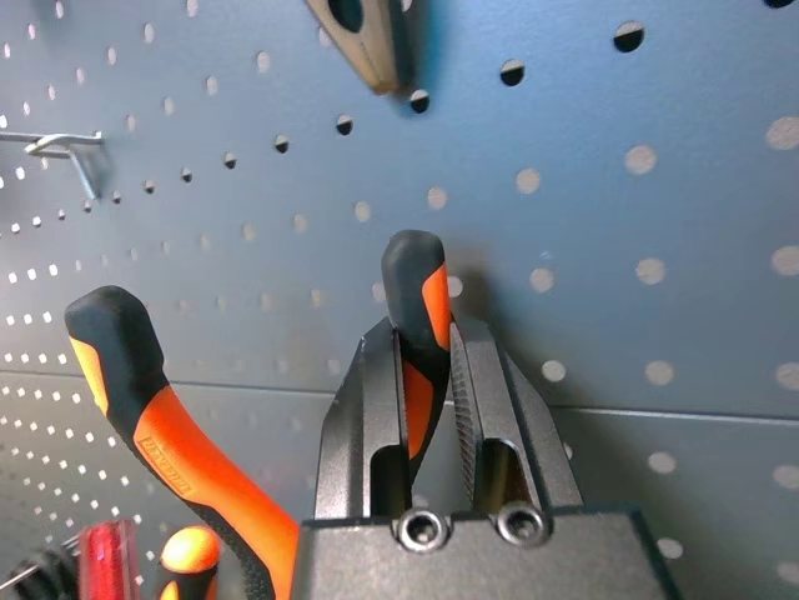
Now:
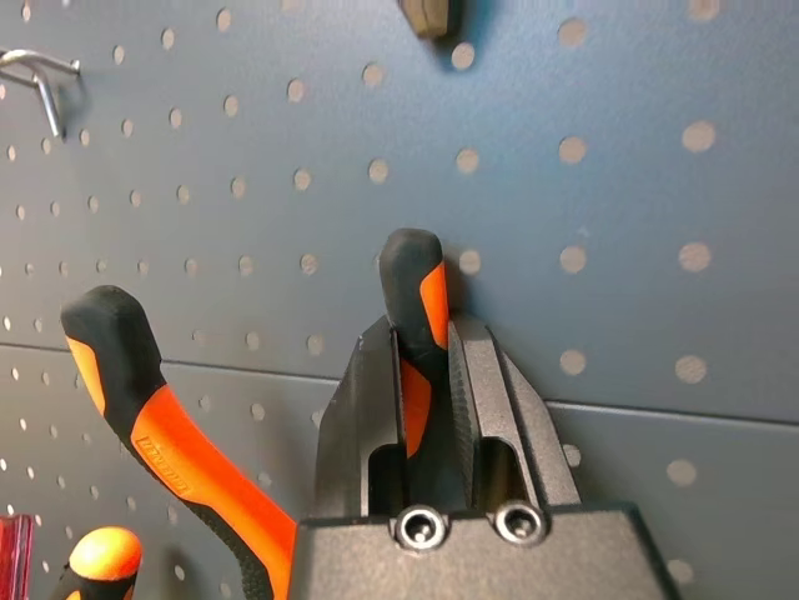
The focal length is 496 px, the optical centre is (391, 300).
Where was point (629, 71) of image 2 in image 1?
[569, 105]
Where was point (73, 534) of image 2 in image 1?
[165, 529]
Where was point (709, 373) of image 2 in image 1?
[673, 374]
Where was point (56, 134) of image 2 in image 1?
[93, 197]
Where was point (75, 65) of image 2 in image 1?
[98, 136]
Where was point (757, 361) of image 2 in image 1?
[714, 362]
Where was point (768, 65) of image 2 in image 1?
[693, 91]
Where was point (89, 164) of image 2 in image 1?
[123, 220]
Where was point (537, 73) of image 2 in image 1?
[487, 112]
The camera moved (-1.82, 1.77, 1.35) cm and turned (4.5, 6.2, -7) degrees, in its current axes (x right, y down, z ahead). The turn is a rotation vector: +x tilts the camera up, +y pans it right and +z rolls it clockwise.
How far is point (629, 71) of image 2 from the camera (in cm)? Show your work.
Match in image 1: (569, 105)
Lens distortion: small
Without the rotation = (569, 105) rotated by (-4.5, -6.2, 7) degrees = (526, 173)
Parallax in x = 526 − 629 = -103 px
Pixels from centre = 526 − 391 = 135 px
Depth = (focal length × move right − pixels from centre × move ahead) ÷ parallax = (496 × (-1.82) − 135 × 1.35) ÷ (-103) = (-902.72 − 182.25) ÷ (-103) = -1084.97 ÷ (-103) = 10.5 cm
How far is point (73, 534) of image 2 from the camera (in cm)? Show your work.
Match in image 1: (165, 529)
Lens distortion: small
Without the rotation = (165, 529) rotated by (-4.5, -6.2, 7) degrees = (53, 558)
Parallax in y = 558 − 534 = 24 px
Pixels from centre = 558 − 300 = 258 px
Depth = (focal length × move down − pixels from centre × move ahead) ÷ parallax = (496 × 1.77 − 258 × 1.35) ÷ 24 = (877.92 − 348.3) ÷ 24 = 529.62 ÷ 24 = 22.1 cm
